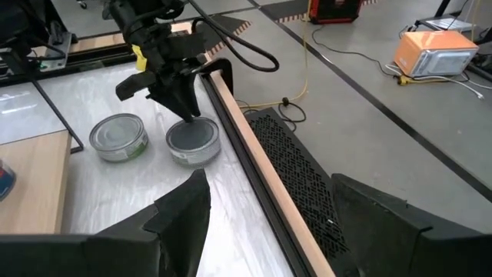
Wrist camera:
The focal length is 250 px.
Operator: What is the true 3D distance from the silver lid at <117, 131> to the orange box at <434, 53>?
Robot: Looks like 2.287 m.
Operator: Determine the physical width of the orange box.
Robot: I'd estimate 0.355 m.
